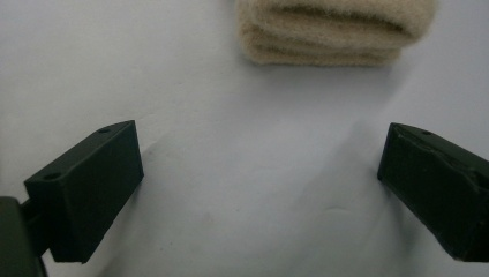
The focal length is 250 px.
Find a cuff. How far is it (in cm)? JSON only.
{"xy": [331, 31], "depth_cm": 9.7}
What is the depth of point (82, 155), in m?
0.063
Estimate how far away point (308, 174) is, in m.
0.098
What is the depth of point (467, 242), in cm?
5.8
